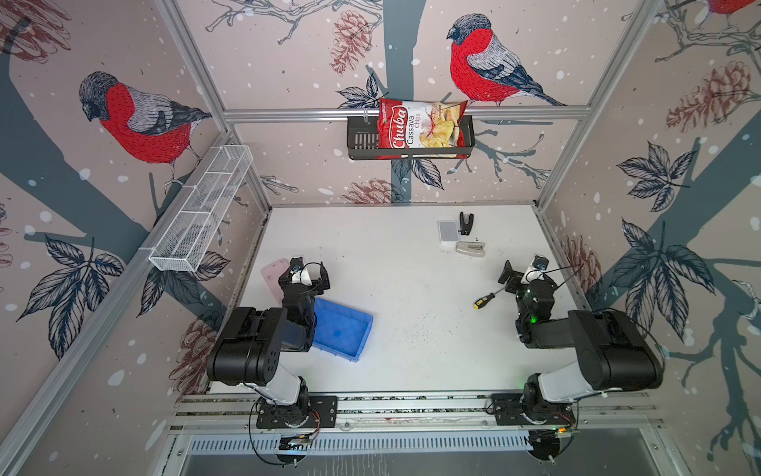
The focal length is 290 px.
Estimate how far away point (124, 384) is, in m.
0.606
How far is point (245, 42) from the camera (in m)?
0.815
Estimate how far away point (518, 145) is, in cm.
106.7
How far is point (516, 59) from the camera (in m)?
0.853
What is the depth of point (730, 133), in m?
0.555
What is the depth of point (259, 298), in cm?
96.9
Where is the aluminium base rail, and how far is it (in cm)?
(408, 423), 73.5 cm
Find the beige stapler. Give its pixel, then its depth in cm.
(474, 248), 106.2 cm
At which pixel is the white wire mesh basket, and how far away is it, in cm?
(203, 202), 80.8 cm
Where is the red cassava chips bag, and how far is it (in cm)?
(403, 123), 89.2 cm
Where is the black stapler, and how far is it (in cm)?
(465, 227), 113.4 cm
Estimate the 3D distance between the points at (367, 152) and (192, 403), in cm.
87.1
